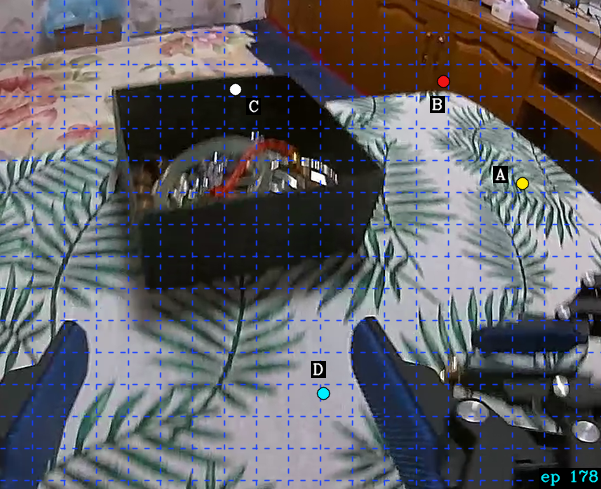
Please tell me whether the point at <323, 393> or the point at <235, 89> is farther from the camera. point at <235, 89>
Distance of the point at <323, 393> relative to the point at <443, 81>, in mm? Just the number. 1450
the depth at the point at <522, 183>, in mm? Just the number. 352
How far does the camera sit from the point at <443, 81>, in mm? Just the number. 1394
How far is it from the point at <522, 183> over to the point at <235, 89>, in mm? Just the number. 263
